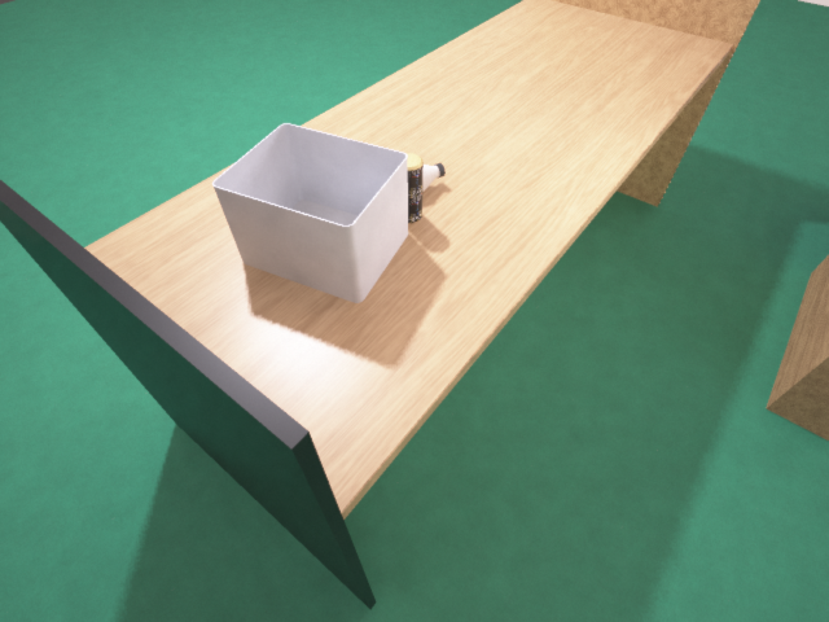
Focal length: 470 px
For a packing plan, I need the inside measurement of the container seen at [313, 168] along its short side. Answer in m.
roughly 0.21m
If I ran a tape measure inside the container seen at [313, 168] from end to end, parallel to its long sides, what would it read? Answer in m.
roughly 0.26m
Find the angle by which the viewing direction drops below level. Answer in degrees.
roughly 51°
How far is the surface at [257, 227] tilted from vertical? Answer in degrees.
roughly 0°
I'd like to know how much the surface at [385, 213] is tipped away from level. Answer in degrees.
roughly 90°
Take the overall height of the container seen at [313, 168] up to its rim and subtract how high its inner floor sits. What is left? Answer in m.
roughly 0.17m
